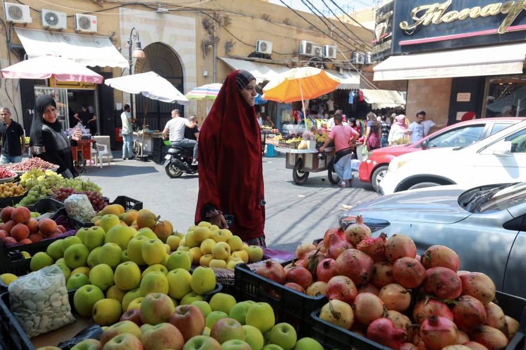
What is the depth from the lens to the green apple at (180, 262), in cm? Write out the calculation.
Edge pixels: (167, 262), (191, 262)
Physical span across the line of sight: about 13.4 cm
Span in pixels = 191 - 167 = 24 px
Focal length: about 410 px
Depth = focal length * physical span / span in pixels = 410 * 13.4 / 24 = 228.9 cm
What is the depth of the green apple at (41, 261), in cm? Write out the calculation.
Edge pixels: (30, 267), (53, 259)
Physical span across the line of sight: about 14.7 cm
Span in pixels = sqrt((53 - 30)^2 + (267 - 259)^2) = 24 px
Depth = focal length * physical span / span in pixels = 410 * 14.7 / 24 = 251.1 cm
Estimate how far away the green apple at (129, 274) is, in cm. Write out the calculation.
Edge pixels: (128, 261), (128, 290)
Physical span across the line of sight: about 14.8 cm
Span in pixels = 290 - 261 = 29 px
Depth = focal length * physical span / span in pixels = 410 * 14.8 / 29 = 209.2 cm
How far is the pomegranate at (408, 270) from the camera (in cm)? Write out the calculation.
Edge pixels: (392, 272), (425, 272)
Physical span across the line of sight: about 14.5 cm
Span in pixels = 425 - 392 = 33 px
Depth = focal length * physical span / span in pixels = 410 * 14.5 / 33 = 180.2 cm
